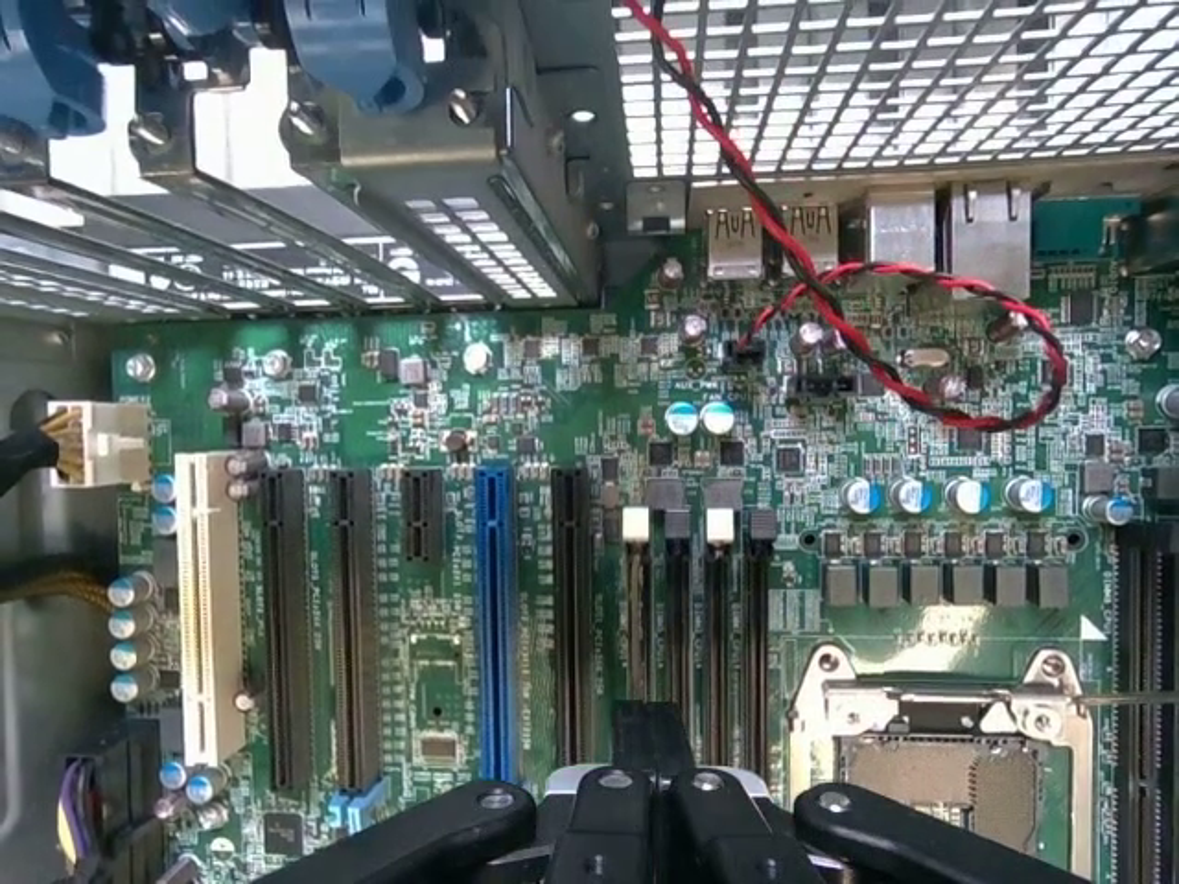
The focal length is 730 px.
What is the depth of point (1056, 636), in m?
0.187
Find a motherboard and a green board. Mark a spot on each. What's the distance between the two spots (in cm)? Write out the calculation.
Motherboard: pixel (428, 538), depth ~ 19.5 cm
Green board: pixel (579, 387), depth ~ 19.8 cm
Gap across the image ~ 5.8 cm
Depth gap = 19.8 - 19.5 = 0.3 cm
Total distance = sqrt(gap across the image**2 + depth gap**2) = sqrt(5.8**2 + 0.3**2) = 5.8 cm
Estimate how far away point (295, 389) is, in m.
0.207
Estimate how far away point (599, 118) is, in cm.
12.6
